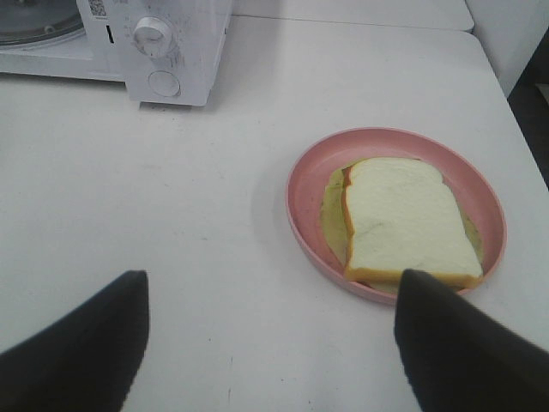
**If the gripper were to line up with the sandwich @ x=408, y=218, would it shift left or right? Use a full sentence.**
To line up with the sandwich @ x=408, y=218, the gripper must shift right.

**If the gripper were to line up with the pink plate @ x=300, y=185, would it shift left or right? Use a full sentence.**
To line up with the pink plate @ x=300, y=185, the gripper must shift right.

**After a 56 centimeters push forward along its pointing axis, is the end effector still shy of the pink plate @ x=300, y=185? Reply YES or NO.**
NO

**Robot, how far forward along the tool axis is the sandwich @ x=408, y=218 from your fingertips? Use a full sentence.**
The gripper's remaining advance to be level with the sandwich @ x=408, y=218 is 242 millimeters.

